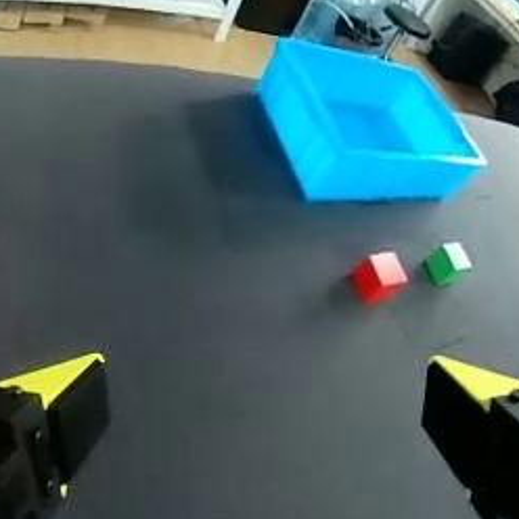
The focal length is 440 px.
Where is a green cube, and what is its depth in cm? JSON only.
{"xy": [450, 262], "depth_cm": 39.3}
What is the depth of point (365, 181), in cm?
40.5
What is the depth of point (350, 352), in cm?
31.8
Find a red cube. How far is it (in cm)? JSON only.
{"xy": [377, 277], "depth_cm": 34.4}
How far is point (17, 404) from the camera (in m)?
0.068
